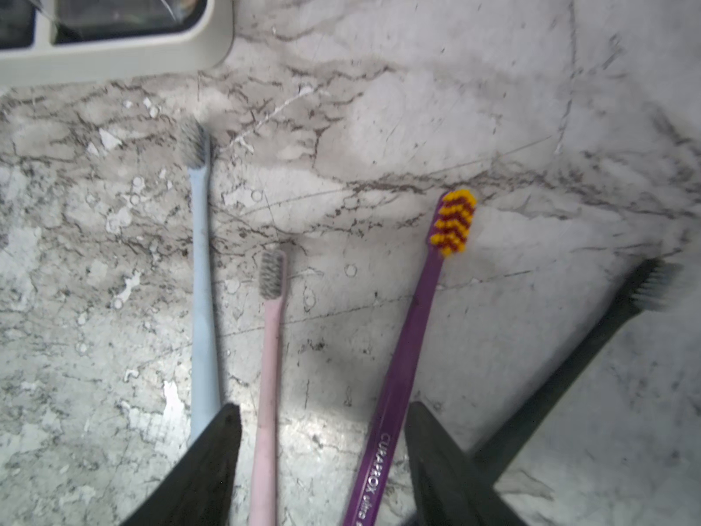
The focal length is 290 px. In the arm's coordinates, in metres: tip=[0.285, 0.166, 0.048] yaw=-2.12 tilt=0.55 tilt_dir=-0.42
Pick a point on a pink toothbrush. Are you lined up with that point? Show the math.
Pink toothbrush: pixel (272, 364)
Where the gripper would land: (331, 386)
Gap right in the picture ≈ -0.027 m
Gap up in the picture ≈ 0.008 m
Picture right, in the arm's axes = (cos(yaw), sin(yaw)) = (cos(-2.12), sin(-2.12)) = (-0.522, -0.853)
Picture up, in the arm's axes = (-sin(yaw), cos(yaw)) = (0.853, -0.522)
Move = gap right · picture right + gap up · picture up = -0.027 · (-0.522, -0.853) + 0.008 · (0.853, -0.522) = (0.021, 0.019) m
New position = tip + move = (0.285, 0.166) + (0.021, 0.019) = (0.306, 0.185) m
Length of the move = √(0.021² + 0.019²) = 0.028 m
Lined up (within 0.02 m)? 0.028 ≥ 0.02, so no
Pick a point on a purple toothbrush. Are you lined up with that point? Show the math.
Purple toothbrush: pixel (405, 364)
Where the gripper would land: (331, 386)
Gap right in the picture ≈ 0.031 m
Gap up in the picture ≈ 0.011 m
Picture right, in the arm's axes = (cos(yaw), sin(yaw)) = (cos(-2.12), sin(-2.12)) = (-0.522, -0.853)
Picture up, in the arm's axes = (-sin(yaw), cos(yaw)) = (0.853, -0.522)
Move = gap right · picture right + gap up · picture up = 0.031 · (-0.522, -0.853) + 0.011 · (0.853, -0.522) = (-0.007, -0.032) m
New position = tip + move = (0.285, 0.166) + (-0.007, -0.032) = (0.278, 0.134) m
Length of the move = √((-0.007)² + (-0.032)²) = 0.033 m
Lined up (within 0.02 m)? 0.033 ≥ 0.02, so no
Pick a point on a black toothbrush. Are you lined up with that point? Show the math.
Black toothbrush: pixel (573, 364)
Where the gripper would land: (331, 386)
Gap right in the picture ≈ 0.097 m
Gap up in the picture ≈ 0.011 m
Picture right, in the arm's axes = (cos(yaw), sin(yaw)) = (cos(-2.12), sin(-2.12)) = (-0.522, -0.853)
Picture up, in the arm's axes = (-sin(yaw), cos(yaw)) = (0.853, -0.522)
Move = gap right · picture right + gap up · picture up = 0.097 · (-0.522, -0.853) + 0.011 · (0.853, -0.522) = (-0.041, -0.088) m
New position = tip + move = (0.285, 0.166) + (-0.041, -0.088) = (0.244, 0.078) m
Length of the move = √((-0.041)² + (-0.088)²) = 0.097 m
Lined up (within 0.02 m)? 0.097 ≥ 0.02, so no
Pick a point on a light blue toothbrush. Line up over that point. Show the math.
Light blue toothbrush: pixel (201, 273)
Where the gripper would land: (331, 386)
Gap right in the picture ≈ -0.060 m
Gap up in the picture ≈ 0.046 m
Picture right, in the arm's axes = (cos(yaw), sin(yaw)) = (cos(-2.12), sin(-2.12)) = (-0.522, -0.853)
Picture up, in the arm's axes = (-sin(yaw), cos(yaw)) = (0.853, -0.522)
Move = gap right · picture right + gap up · picture up = -0.060 · (-0.522, -0.853) + 0.046 · (0.853, -0.522) = (0.071, 0.027) m
New position = tip + move = (0.285, 0.166) + (0.071, 0.027) = (0.356, 0.193) m
Length of the move = √(0.071² + 0.027²) = 0.076 m
Lined up to begin with (within 0.02 m)? 0.076 ≥ 0.02, so no
